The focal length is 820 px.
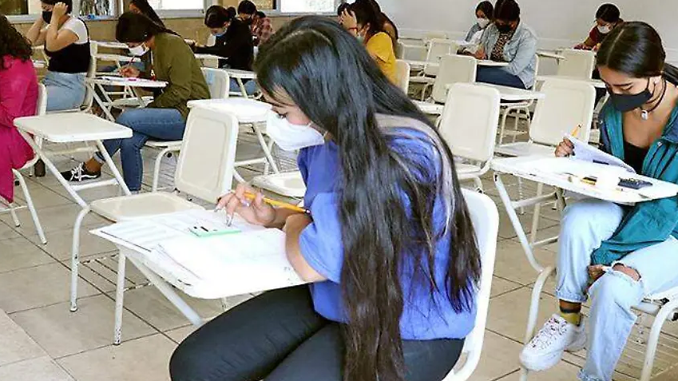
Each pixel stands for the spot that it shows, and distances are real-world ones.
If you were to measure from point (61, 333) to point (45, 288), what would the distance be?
50cm

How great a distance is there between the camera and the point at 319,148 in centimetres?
171

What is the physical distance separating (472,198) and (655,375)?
124cm

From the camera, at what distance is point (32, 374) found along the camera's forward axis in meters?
2.48

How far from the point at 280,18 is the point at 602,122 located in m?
8.43

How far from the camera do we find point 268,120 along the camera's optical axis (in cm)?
171

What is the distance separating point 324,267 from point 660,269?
1.32 meters

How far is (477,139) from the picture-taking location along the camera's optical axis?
3.96 m

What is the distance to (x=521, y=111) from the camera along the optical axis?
7067mm

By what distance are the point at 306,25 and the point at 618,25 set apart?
1461 mm

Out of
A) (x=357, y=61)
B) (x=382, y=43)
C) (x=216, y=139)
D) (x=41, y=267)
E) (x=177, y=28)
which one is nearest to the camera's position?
(x=357, y=61)

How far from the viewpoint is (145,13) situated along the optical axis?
22.1ft

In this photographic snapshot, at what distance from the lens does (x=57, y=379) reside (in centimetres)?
246

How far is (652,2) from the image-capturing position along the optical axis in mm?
8070

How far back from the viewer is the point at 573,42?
28.9 ft

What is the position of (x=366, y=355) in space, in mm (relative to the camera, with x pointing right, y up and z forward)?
(50, -300, 1503)

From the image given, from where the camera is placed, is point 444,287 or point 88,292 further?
point 88,292

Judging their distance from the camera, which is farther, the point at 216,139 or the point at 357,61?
the point at 216,139

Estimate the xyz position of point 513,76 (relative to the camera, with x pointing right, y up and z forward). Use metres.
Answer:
(1.42, 0.93, 6.73)

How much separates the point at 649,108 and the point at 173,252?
1.67 m

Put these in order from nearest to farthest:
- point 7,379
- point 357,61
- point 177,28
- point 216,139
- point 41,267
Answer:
point 357,61 < point 7,379 < point 216,139 < point 41,267 < point 177,28

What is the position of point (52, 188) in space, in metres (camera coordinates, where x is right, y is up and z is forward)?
(-1.84, 0.01, 5.17)

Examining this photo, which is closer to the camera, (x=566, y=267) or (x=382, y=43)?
(x=566, y=267)
